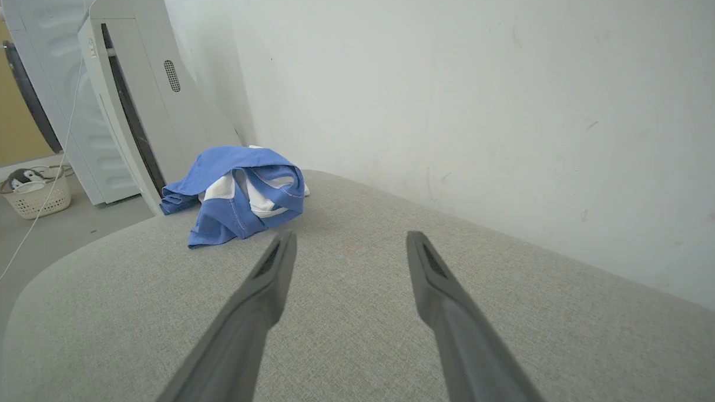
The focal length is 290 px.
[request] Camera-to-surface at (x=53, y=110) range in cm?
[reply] The surface at (x=53, y=110) sits about 111.8 centimeters away.
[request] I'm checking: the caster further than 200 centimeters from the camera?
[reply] The camera can't see the caster from here.
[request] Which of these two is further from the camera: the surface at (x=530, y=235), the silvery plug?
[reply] I'd need a view that shows the silvery plug, and this one doesn't.
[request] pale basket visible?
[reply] yes
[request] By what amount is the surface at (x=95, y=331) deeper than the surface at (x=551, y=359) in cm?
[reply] About 4.4 centimeters.
